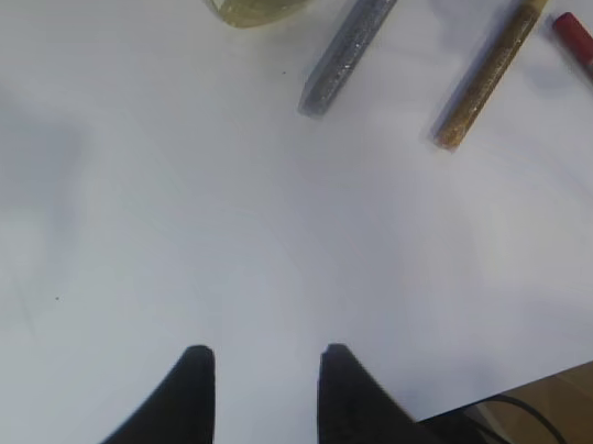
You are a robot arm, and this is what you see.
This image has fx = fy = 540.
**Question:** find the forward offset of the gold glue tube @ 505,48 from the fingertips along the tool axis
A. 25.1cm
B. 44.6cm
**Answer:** A

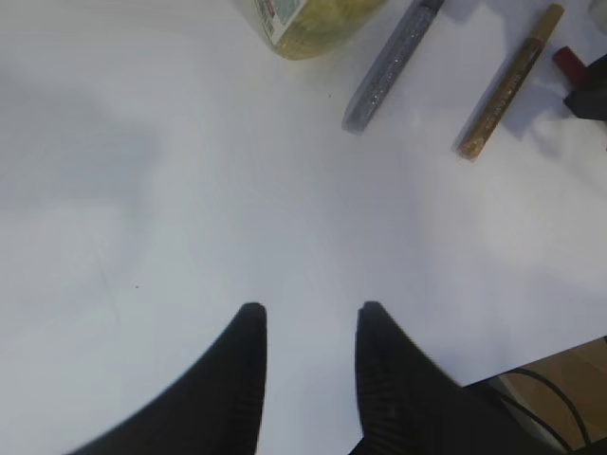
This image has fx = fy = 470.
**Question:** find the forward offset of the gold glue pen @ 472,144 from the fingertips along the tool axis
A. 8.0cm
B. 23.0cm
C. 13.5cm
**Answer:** B

